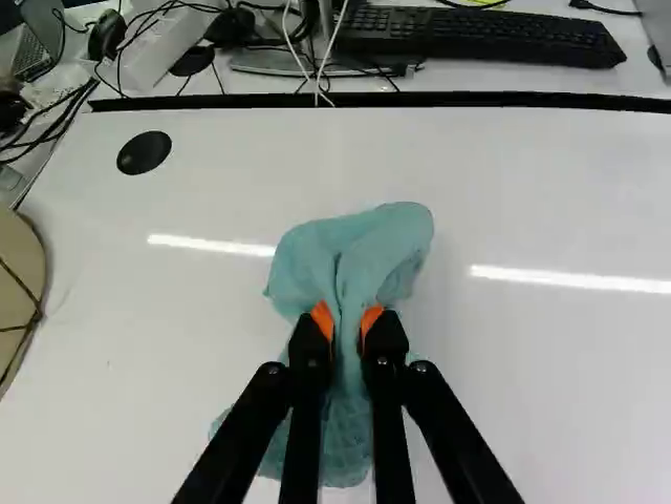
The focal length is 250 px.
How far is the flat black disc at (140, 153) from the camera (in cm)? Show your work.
Actual span ≈ 9.2 cm
Endpoints: (117, 166), (170, 139)
Span in pixels = √((170 - 117)² + (166 - 139)²) = 59 px
Distance = focal length × actual span / span in pixels = 250 × 9.2 / 59 = 39.0 cm
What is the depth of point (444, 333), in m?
0.25
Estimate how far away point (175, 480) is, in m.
0.22
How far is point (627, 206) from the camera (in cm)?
28.8
